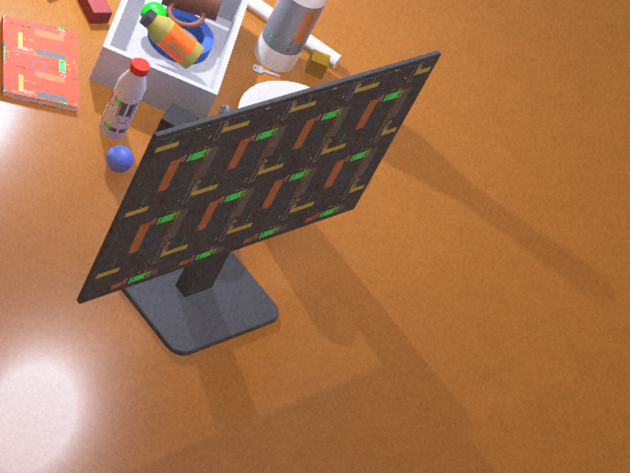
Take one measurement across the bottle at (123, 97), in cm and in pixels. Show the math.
Real size ≈ 4.6 cm
Edges: (112, 92), (139, 104)
Apparent size = √((139 - 112)² + (104 - 92)²) = 30 px
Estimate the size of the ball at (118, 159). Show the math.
Real size ≈ 4.1 cm
Edges: (106, 159), (133, 159)
Apparent size = 133 - 106 = 27 px
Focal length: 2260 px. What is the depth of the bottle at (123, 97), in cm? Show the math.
Depth = focal length × real size / apparent size = 2260 × 4.6 / 30 = 346.5 cm
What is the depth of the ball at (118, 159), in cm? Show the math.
Depth = focal length × real size / apparent size = 2260 × 4.1 / 27 = 343.2 cm
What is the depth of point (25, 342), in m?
3.234
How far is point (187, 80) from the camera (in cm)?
364.7
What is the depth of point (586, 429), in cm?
355.4
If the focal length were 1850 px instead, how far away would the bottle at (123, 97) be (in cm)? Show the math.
Depth = focal length × real size / apparent size = 1850 × 4.6 / 30 = 283.7 cm
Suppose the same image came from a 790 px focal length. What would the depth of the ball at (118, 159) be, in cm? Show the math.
Depth = focal length × real size / apparent size = 790 × 4.1 / 27 = 120.0 cm
